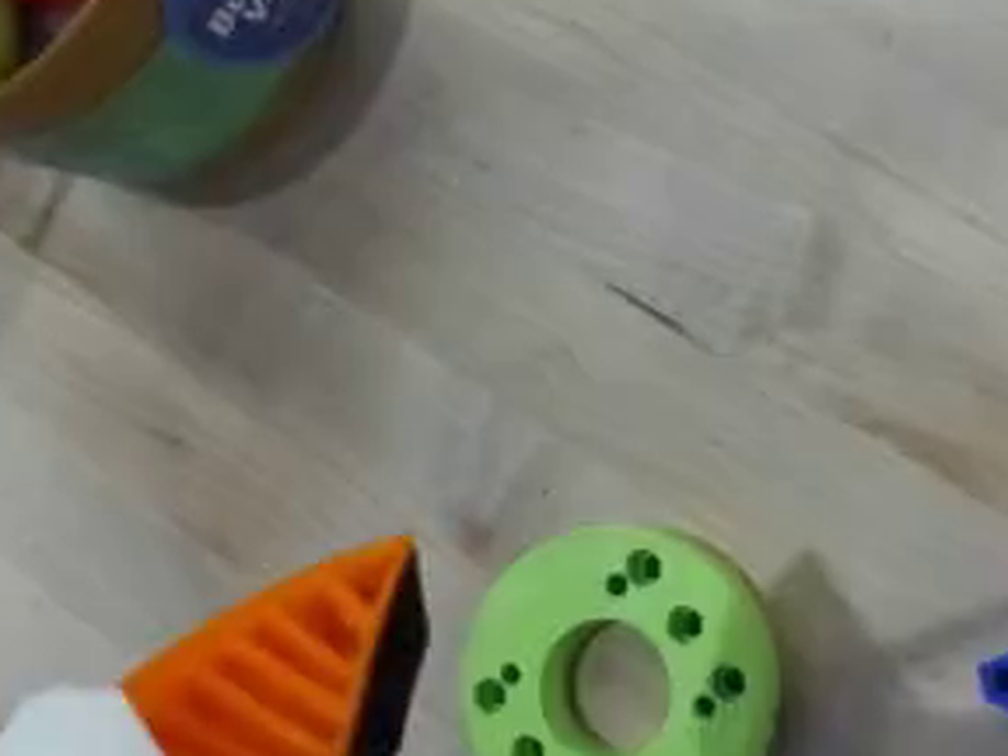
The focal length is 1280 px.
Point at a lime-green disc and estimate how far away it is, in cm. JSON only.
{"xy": [617, 575], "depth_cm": 35.0}
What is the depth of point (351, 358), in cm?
40.0
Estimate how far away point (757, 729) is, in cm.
33.3
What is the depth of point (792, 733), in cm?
34.9
